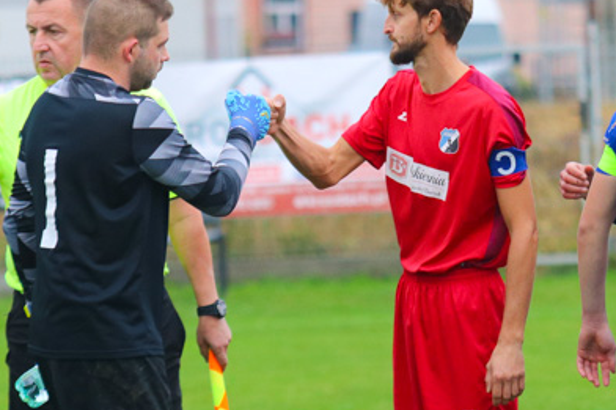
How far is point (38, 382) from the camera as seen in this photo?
10.2 metres

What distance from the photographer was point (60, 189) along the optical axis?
31.2 ft

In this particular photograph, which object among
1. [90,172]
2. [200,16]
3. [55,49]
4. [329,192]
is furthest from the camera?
[200,16]

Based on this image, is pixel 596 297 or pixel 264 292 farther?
pixel 264 292

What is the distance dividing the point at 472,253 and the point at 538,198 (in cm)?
2405

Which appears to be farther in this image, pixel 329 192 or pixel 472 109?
pixel 329 192

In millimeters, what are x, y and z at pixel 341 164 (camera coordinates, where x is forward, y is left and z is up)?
(11435, -127, 153)

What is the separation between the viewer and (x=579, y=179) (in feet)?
36.0

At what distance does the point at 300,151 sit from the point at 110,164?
2.00 metres

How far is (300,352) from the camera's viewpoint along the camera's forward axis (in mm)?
28074

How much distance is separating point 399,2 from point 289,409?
12244 mm

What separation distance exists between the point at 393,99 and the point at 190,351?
19.1 meters

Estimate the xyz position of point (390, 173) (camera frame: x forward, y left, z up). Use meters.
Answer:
(11.09, -0.30, 0.11)

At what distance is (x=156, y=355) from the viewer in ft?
31.8

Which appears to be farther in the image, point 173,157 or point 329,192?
point 329,192

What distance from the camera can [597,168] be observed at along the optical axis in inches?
408

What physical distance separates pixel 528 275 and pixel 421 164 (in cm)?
59

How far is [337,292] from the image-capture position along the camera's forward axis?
35.7 meters

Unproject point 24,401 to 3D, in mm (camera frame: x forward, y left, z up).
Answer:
(10790, 1001, -693)

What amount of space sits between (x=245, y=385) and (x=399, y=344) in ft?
46.2

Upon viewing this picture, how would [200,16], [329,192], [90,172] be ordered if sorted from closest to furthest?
[90,172]
[329,192]
[200,16]

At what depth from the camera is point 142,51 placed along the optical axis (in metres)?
9.82

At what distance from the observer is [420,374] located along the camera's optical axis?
35.3ft
